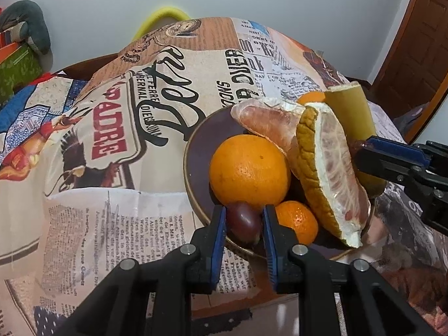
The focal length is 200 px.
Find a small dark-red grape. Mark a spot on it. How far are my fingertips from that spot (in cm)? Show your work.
Where the fingertips would meet: pixel (246, 213), depth: about 13.1 cm
Small dark-red grape: pixel (243, 223), depth: about 11.2 cm
Forward = object depth - fingertip depth = 11.2 - 13.1 = -1.9 cm
Right of the fingertips: about -0.2 cm
Down from the fingertips: about 0.1 cm
Straight-line distance = sqrt(forward^2 + right^2 + down^2) = sqrt((-1.9)^2 + (-0.2)^2 + 0.1^2) = 1.9 cm
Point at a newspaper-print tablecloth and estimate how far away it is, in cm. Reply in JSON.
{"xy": [98, 210], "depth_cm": 12.2}
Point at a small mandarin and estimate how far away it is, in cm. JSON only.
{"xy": [297, 221], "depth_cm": 12.5}
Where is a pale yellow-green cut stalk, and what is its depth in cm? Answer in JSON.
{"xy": [351, 112], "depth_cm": 15.0}
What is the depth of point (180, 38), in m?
0.37
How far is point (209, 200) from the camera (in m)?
0.15
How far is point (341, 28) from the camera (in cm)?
136.7
